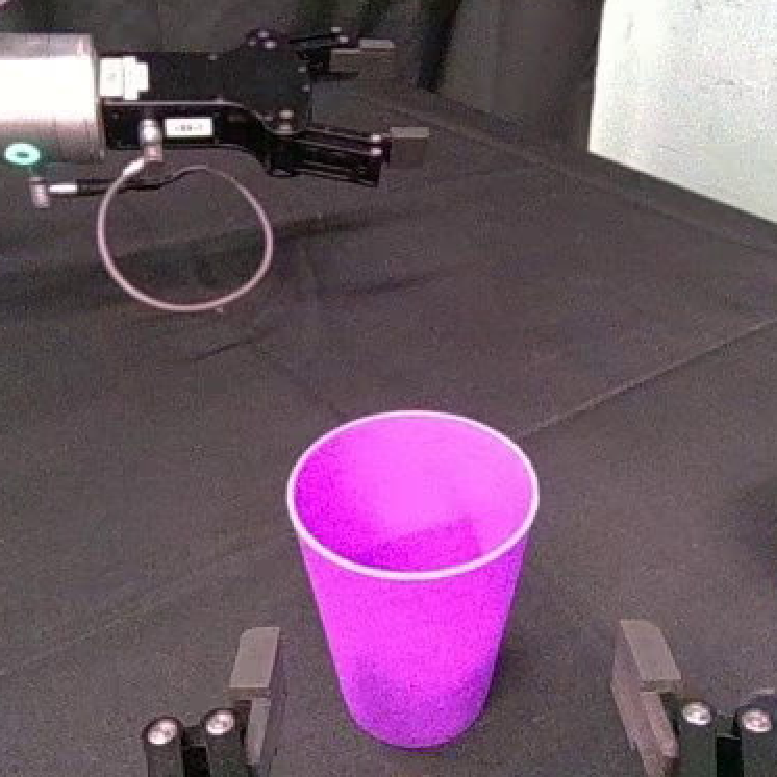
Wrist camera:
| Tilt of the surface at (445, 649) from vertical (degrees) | 9 deg |
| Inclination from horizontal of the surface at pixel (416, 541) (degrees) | 84 deg |
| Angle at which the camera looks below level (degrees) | 34 deg |
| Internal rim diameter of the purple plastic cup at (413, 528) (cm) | 6 centimetres |
